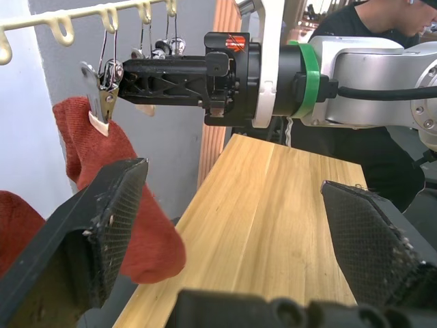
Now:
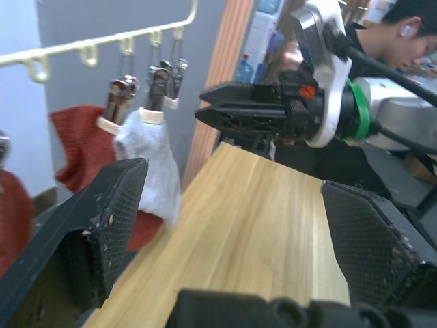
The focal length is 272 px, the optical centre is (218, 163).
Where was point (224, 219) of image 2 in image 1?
[244, 212]
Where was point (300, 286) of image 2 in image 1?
[337, 276]
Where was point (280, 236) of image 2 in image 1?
[307, 224]
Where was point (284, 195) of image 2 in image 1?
[306, 181]
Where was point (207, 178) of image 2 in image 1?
[222, 171]
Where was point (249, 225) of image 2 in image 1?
[272, 216]
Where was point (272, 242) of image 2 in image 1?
[299, 232]
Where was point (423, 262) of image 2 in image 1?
on the gripper
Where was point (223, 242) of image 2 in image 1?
[246, 237]
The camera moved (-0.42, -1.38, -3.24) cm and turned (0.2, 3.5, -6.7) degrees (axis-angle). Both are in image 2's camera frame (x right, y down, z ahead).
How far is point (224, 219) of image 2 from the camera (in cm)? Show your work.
In image 1: (244, 212)
Lens distortion: small
With the camera's turn undone = (244, 212) rotated by (-0.2, -3.5, 6.7) degrees = (221, 215)
Parallax in y = 215 - 219 = -4 px, too small to triangulate
Depth by eye ≈ 49.1 cm
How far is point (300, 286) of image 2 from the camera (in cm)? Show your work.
In image 1: (337, 276)
Lens distortion: small
With the camera's turn undone = (337, 276) rotated by (-0.2, -3.5, 6.7) degrees = (304, 286)
Parallax in x = 304 - 300 = 4 px, too small to triangulate
Depth by eye ≈ 41.7 cm
